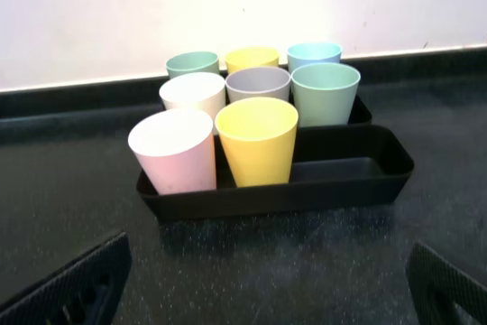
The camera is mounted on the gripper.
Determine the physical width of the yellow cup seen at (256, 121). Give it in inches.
Probably around 2.5 in.

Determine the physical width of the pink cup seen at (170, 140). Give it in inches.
Probably around 2.5 in.

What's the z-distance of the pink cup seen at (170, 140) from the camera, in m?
I'd estimate 0.279 m.

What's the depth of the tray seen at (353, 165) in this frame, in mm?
Depth: 328 mm.

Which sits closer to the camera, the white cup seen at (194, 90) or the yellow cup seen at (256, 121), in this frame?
The yellow cup is in front.

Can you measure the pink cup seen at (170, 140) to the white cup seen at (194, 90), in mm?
They're about 93 mm apart.

